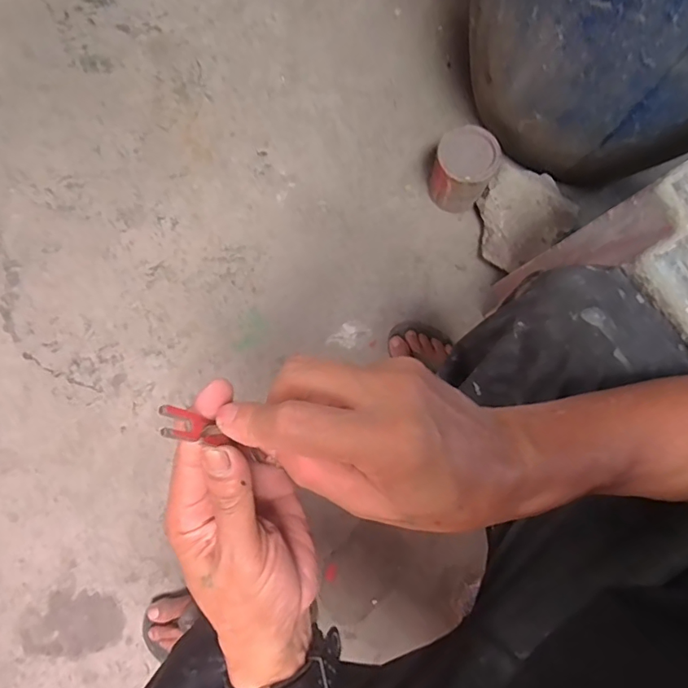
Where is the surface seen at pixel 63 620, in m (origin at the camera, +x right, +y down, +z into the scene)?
(-0.436, 0.430, 0.753)

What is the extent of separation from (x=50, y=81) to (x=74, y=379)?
566 mm

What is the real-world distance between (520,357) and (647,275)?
174 millimetres

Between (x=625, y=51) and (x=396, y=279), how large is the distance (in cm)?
44.1

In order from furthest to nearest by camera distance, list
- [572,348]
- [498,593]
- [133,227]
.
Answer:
[133,227], [498,593], [572,348]

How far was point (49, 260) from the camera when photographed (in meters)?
0.866

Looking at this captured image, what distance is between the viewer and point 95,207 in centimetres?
88.1

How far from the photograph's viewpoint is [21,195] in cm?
88.0

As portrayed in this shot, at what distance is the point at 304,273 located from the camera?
34.21 inches

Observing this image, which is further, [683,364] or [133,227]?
[133,227]

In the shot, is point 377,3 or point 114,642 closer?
point 114,642

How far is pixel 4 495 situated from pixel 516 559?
806 millimetres

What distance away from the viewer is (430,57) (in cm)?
92.6

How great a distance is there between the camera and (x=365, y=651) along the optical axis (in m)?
0.739

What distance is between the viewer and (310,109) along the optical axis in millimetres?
918

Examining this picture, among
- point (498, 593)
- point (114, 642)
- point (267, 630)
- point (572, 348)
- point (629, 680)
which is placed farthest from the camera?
point (114, 642)

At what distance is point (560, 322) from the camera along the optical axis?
358 millimetres

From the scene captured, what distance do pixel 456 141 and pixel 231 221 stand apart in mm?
413

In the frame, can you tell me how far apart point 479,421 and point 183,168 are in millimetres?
838

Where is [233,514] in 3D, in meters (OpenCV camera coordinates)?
(-0.055, 0.085, 0.242)

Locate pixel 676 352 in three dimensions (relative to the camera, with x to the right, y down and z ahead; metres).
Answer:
(0.248, 0.007, 0.364)

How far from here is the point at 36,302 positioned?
2.801 feet

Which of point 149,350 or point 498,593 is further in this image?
point 149,350
